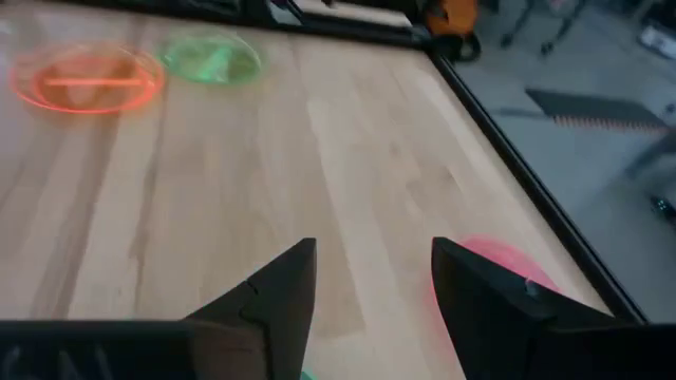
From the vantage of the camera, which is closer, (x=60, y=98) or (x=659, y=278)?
(x=60, y=98)

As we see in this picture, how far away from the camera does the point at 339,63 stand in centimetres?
60.6

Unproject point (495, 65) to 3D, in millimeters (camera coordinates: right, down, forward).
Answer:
(1400, -1131, 3006)

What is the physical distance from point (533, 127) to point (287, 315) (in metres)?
2.83

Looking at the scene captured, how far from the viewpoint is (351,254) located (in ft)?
1.16

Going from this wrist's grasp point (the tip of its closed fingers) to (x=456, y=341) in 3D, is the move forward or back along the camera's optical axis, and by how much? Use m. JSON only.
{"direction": "back", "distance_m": 0.022}

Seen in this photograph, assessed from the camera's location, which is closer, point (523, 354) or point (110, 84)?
point (523, 354)

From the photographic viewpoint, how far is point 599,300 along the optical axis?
396 millimetres

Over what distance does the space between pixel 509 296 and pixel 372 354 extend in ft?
0.85

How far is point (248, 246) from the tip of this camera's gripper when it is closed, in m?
0.24

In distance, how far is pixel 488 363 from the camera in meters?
0.07

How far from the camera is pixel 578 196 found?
80.38 inches

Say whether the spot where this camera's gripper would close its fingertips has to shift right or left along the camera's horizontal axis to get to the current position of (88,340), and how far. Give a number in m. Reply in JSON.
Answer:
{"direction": "left", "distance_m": 0.036}

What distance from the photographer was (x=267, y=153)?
0.42m

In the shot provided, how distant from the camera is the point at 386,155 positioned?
47.2 cm

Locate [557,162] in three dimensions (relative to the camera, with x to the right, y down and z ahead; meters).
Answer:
(1.451, -0.207, 2.240)

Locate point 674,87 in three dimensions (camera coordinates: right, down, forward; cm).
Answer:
(376.4, -118.9, 378.7)

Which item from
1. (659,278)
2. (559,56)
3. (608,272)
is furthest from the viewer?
(559,56)

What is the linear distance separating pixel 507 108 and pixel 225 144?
2626 mm

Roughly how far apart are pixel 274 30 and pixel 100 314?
54.3 cm

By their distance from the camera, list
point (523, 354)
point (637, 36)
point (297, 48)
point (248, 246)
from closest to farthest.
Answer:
1. point (523, 354)
2. point (248, 246)
3. point (297, 48)
4. point (637, 36)

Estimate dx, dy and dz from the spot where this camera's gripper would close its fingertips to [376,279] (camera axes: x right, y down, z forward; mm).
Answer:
(28, 68, 234)

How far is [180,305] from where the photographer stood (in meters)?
0.28

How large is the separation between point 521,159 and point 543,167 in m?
1.94

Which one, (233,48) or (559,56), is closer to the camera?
(233,48)

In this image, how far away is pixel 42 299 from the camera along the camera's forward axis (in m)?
0.26

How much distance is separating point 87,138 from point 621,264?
7.431 ft
